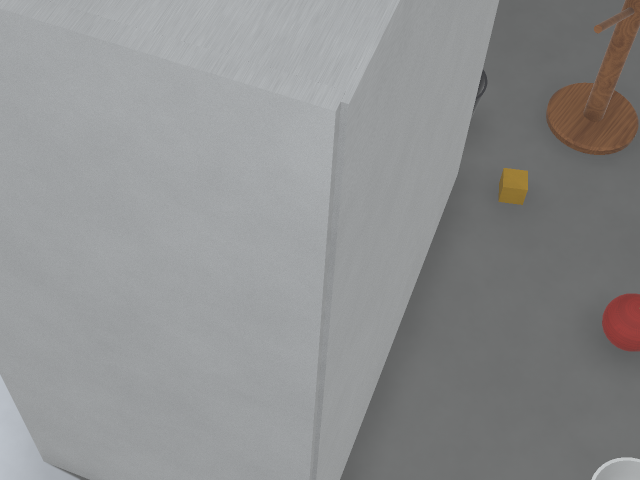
Relative to the camera, the surface at (474, 98) sits at a depth of 42.5 in.
Relative to the camera, the surface at (124, 466) sits at a depth of 35.4 in.
Relative to the camera, the surface at (380, 386) sits at a depth of 41.0 in.
Relative to the camera, the surface at (107, 453) sits at a depth of 34.9 in.
Relative to the camera, the cube seen at (513, 186) sits at a depth of 45.8 in.
Relative to the camera, the surface at (119, 6) sits at a depth of 17.7 in.
Measured from the camera, the surface at (167, 52) is 17.0 in away.
The range from the camera to the surface at (47, 266) is 24.9 in.
